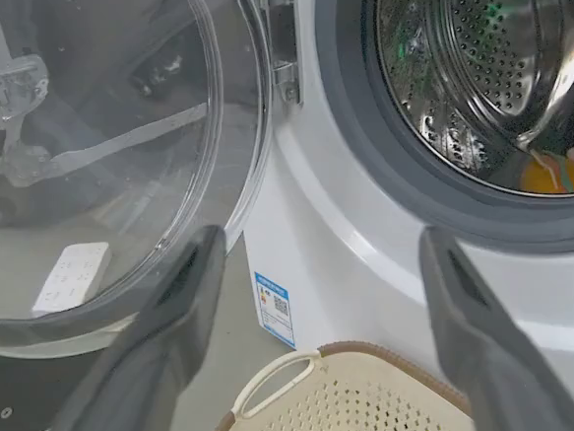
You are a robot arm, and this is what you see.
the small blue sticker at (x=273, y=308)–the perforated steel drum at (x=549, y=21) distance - 558 mm
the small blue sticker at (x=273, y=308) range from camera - 704 mm
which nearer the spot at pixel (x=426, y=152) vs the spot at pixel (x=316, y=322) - the spot at pixel (x=426, y=152)
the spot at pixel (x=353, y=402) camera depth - 579 mm
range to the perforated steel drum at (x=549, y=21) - 640 mm
